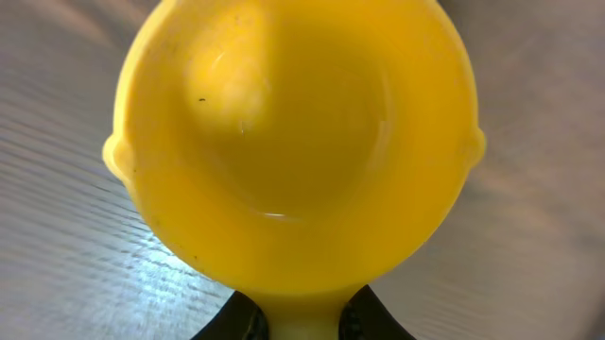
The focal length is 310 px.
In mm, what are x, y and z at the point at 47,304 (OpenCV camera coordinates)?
(-100, 53, 119)

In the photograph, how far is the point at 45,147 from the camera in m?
0.11

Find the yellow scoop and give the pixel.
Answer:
[294, 142]

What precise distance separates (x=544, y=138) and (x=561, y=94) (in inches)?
0.79

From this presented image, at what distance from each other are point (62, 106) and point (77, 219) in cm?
4.2

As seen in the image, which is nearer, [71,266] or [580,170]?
[71,266]

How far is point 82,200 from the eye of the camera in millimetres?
114

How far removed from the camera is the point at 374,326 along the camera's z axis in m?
0.06

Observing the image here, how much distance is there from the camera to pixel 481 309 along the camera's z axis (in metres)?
0.15

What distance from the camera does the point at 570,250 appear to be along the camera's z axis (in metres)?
0.15

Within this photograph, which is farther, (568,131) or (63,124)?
(568,131)

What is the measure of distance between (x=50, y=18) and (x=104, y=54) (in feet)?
0.06

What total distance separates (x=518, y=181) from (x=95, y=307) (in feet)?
0.62

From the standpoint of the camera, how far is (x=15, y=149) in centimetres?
10.7

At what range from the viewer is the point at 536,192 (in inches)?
5.61

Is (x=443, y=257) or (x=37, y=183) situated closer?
(x=37, y=183)

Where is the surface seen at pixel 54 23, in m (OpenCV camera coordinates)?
(-0.084, -0.050, 0.102)

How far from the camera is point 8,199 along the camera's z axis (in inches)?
4.33
